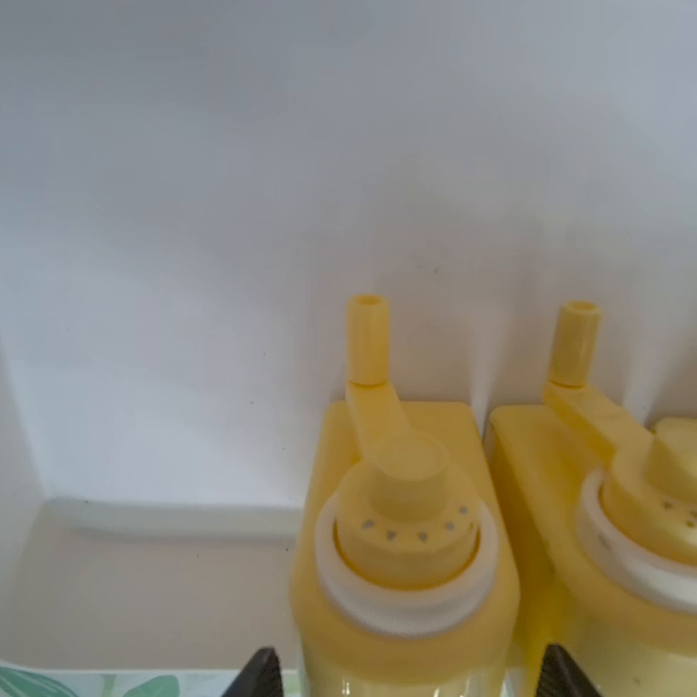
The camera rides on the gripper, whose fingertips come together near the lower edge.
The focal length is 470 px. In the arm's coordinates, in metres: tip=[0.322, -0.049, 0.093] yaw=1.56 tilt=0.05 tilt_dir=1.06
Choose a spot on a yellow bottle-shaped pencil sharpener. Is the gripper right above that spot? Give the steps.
Yellow bottle-shaped pencil sharpener: pixel (403, 585)
Spot straight below the gripper: (415, 677)
Error right in the image ≈ -0.001 m
Error up in the image ≈ 0.027 m
Image right, in the arm's axes = (cos(yaw), sin(yaw)) = (cos(1.56), sin(1.56)) = (0.011, 1.000)
Image up, in the arm's axes = (-sin(yaw), cos(yaw)) = (-1.000, 0.011)
Move = error right * image right + error up * image up = -0.001 * (0.011, 1.000) + 0.027 * (-1.000, 0.011) = (-0.027, -0.001) m
Target = tip + move = (0.322, -0.049) + (-0.027, -0.001) = (0.295, -0.050) m
Distance to move = sqrt((-0.027)^2 + (-0.001)^2) = 0.027 m
Lined up (within 0.02 m)? 0.027 >= 0.02, so no
